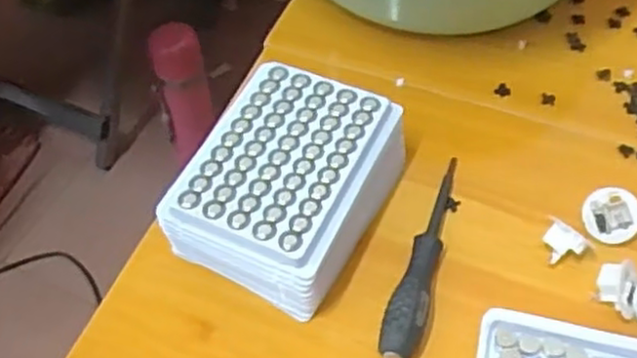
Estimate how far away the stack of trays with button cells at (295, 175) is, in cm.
42.5
